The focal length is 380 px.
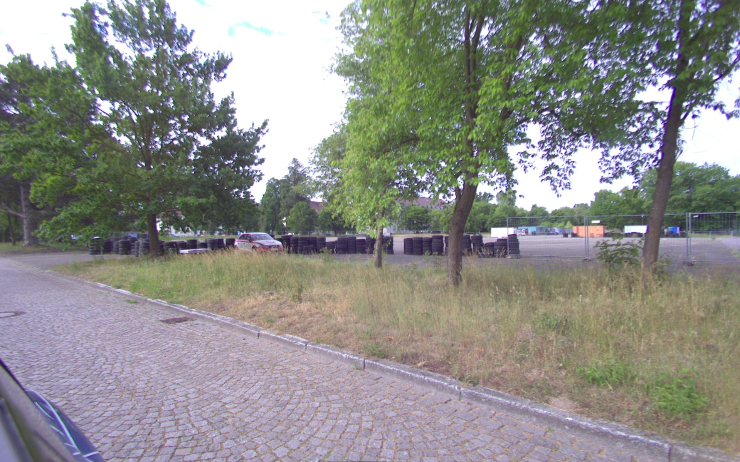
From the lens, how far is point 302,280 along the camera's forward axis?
928 centimetres

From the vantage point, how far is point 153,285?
9.61 metres

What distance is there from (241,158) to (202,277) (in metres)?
10.7

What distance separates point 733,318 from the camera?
4.90 meters

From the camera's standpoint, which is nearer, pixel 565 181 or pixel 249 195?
pixel 565 181

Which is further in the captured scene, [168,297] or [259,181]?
[259,181]

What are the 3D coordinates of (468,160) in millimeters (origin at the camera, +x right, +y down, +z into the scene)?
(1584, -1025, 5837)

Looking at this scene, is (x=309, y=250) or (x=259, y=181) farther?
(x=309, y=250)

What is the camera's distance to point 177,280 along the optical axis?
10.4m

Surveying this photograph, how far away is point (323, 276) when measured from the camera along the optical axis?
31.2 feet

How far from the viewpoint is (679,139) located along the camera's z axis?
18.3 ft

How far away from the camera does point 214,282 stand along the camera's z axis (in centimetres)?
956

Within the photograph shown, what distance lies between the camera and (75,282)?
1274cm

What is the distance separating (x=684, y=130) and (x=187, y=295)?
30.9 ft

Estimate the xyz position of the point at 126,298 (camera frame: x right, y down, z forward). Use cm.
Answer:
(-575, 163, 932)

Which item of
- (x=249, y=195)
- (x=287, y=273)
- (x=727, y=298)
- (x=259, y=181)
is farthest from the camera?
(x=249, y=195)

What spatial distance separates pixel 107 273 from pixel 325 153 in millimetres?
8876

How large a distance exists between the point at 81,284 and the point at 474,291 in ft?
39.5

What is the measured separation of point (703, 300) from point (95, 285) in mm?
14287

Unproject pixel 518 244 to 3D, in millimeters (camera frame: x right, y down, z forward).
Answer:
(7770, 739, 19318)

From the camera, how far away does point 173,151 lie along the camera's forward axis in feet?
62.8

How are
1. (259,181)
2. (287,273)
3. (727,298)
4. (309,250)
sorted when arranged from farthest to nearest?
(309,250) → (259,181) → (287,273) → (727,298)

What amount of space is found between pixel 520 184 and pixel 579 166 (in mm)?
1321
